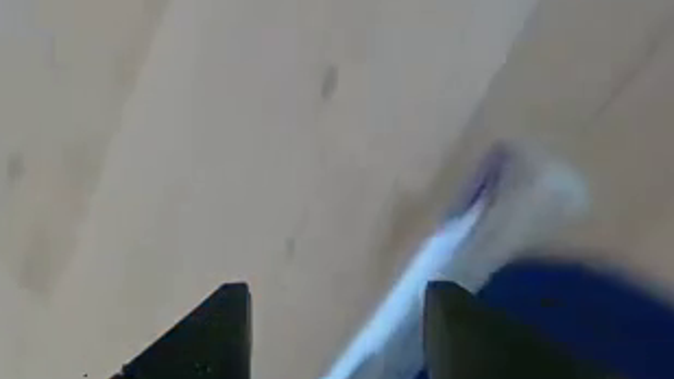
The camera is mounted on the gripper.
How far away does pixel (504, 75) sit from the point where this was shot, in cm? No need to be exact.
Maybe 17 cm.

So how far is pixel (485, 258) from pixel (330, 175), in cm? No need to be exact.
Just about 5 cm.

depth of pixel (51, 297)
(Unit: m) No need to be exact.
Maybe 0.24 m.

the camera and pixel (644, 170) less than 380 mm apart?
yep

